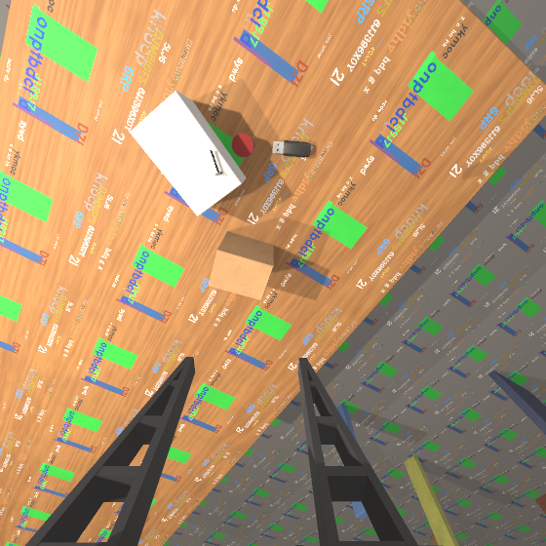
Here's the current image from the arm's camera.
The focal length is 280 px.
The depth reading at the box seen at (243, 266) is 11.6 in.
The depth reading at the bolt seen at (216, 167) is 10.4 in.
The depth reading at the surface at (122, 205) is 13.4 in.
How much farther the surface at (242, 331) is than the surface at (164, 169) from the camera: 5.8 in.
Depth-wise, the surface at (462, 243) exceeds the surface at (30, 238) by 32.7 in.
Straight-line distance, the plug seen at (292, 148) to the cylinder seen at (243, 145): 2.1 in.
